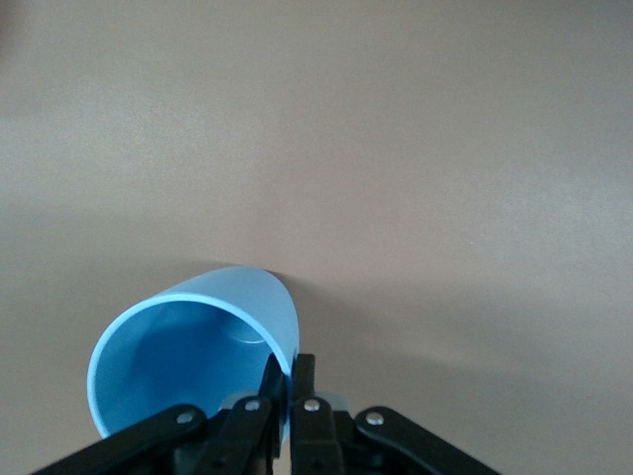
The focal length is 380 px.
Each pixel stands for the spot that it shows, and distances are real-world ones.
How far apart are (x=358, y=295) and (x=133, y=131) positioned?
0.580 ft

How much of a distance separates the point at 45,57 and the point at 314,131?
6.86 inches

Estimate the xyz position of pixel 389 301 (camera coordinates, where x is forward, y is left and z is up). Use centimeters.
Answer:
(24.6, -4.5, -4.0)

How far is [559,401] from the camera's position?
250mm

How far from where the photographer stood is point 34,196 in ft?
0.80

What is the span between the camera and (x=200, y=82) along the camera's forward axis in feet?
0.78

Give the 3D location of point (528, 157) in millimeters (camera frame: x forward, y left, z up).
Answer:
(238, -131, 51)

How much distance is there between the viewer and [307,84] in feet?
0.77

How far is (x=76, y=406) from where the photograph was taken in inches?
10.03

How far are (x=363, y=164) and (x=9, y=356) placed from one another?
0.27m

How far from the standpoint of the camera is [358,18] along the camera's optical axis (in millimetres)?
232

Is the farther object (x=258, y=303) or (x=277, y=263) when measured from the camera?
(x=277, y=263)

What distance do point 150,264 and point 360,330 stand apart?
14.2cm

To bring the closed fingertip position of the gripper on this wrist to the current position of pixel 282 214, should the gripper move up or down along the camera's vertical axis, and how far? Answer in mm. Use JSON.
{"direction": "up", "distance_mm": 75}

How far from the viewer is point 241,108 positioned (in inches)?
9.35

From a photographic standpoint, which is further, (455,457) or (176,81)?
(176,81)

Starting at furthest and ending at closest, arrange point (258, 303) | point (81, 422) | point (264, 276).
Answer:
point (81, 422) → point (264, 276) → point (258, 303)

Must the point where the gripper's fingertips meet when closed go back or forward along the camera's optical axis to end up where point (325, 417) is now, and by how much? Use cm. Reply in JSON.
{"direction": "back", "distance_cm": 5.2}

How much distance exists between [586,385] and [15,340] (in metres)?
0.38

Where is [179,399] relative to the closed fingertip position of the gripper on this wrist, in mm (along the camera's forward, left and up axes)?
(14, 54, -15)

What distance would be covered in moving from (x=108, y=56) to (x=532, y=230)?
0.29m

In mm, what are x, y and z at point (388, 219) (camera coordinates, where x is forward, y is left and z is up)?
(242, -44, 13)

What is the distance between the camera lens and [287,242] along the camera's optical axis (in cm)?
24.4

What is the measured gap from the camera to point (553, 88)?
0.768 ft

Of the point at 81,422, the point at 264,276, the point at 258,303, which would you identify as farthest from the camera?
the point at 81,422

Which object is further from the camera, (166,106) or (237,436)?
(166,106)

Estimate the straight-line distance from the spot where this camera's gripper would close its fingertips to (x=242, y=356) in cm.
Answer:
7.4
